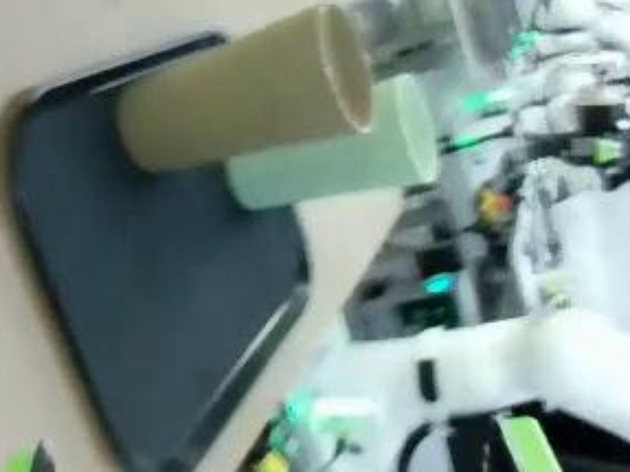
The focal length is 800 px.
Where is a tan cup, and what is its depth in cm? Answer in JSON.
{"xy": [290, 84], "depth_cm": 46.9}
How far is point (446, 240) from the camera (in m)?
2.476
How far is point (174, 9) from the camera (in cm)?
64.6
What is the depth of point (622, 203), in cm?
238.7
